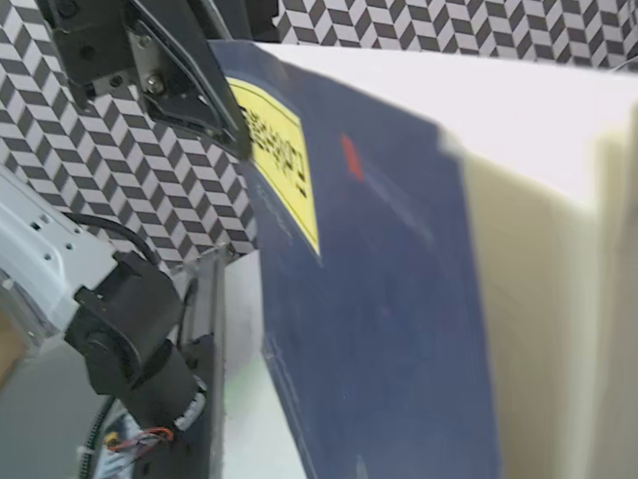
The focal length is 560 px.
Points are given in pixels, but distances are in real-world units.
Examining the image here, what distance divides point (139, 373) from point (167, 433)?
0.217 feet

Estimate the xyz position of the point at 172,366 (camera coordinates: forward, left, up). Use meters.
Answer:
(0.471, 0.124, -0.098)

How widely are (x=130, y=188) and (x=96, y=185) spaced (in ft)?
0.140

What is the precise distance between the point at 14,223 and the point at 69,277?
56 mm

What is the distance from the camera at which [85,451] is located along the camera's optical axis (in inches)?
20.15

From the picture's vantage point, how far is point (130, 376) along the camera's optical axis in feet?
1.437

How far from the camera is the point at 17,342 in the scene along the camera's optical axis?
2.404ft

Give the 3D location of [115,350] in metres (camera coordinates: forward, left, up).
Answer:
(0.421, 0.155, -0.077)

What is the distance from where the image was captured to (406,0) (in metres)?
0.680

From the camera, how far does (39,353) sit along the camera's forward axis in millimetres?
717

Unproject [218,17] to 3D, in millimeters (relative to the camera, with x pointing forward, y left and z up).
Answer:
(207, 39, 81)

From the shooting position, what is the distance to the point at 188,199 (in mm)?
735

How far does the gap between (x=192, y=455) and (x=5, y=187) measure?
0.808ft

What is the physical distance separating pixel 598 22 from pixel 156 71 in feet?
2.277

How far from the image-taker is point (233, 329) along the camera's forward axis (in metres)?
0.597

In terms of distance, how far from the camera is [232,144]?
0.668 ft

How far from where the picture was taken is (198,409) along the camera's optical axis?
19.62 inches

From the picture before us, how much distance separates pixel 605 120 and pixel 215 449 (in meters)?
0.472
